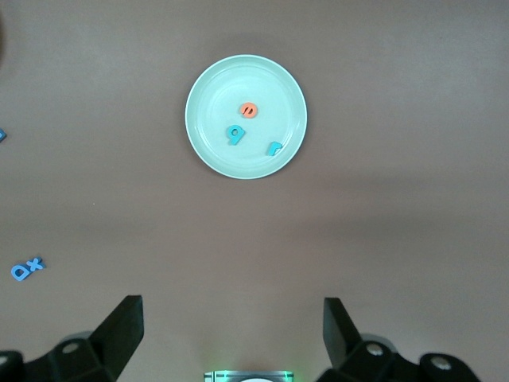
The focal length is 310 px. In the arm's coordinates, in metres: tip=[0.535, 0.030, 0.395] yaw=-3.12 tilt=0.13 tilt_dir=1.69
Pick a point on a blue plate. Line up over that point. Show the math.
Blue plate: pixel (242, 147)
Spot straight below the gripper: (245, 174)
Gap right in the image ≈ -0.003 m
Gap up in the image ≈ 0.044 m
Image right, in the arm's axes = (cos(yaw), sin(yaw)) = (cos(-3.12), sin(-3.12)) = (-1.000, -0.022)
Image up, in the arm's axes = (-sin(yaw), cos(yaw)) = (0.022, -1.000)
Move = gap right × image right + gap up × image up = -0.003 × (-1.000, -0.022) + 0.044 × (0.022, -1.000) = (0.004, -0.044) m
Target = tip + move = (0.535, 0.030) + (0.004, -0.044) = (0.539, -0.014) m
Length of the move = √(0.004² + (-0.044)²) = 0.044 m
Lined up before the move (within 0.02 m)? 0.044 ≥ 0.02, so no
